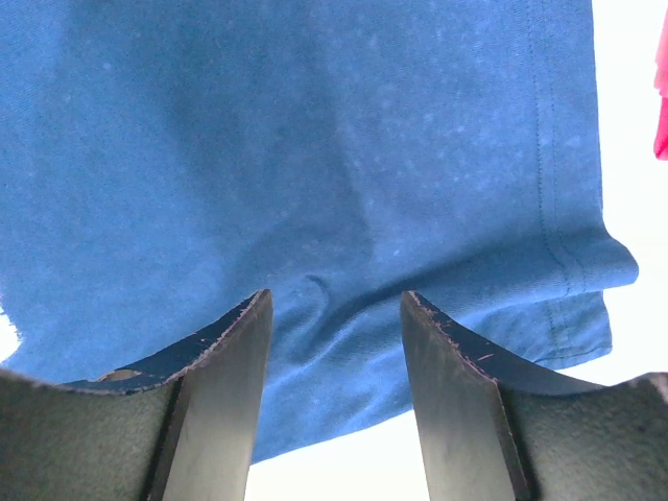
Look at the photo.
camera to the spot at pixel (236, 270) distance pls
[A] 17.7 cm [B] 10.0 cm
[A]
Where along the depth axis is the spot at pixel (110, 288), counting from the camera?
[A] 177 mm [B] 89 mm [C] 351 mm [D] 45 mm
[A]
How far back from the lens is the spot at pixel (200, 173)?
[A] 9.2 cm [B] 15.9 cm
[B]
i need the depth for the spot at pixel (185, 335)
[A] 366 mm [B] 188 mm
[B]
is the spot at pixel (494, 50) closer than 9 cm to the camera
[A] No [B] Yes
[A]
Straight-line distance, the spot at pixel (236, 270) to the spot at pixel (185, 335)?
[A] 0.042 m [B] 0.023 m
[A]
